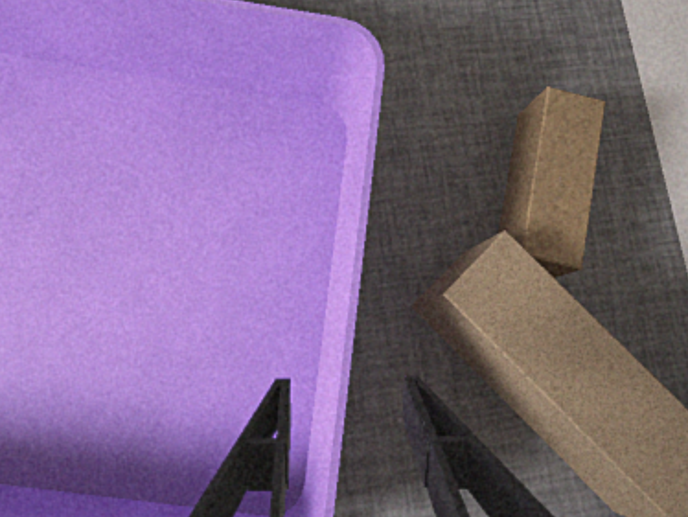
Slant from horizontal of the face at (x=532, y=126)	89 deg
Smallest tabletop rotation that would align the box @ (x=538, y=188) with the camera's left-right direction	78 deg
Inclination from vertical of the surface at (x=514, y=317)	90 deg
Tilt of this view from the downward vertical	14 deg
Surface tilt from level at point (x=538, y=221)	2 deg
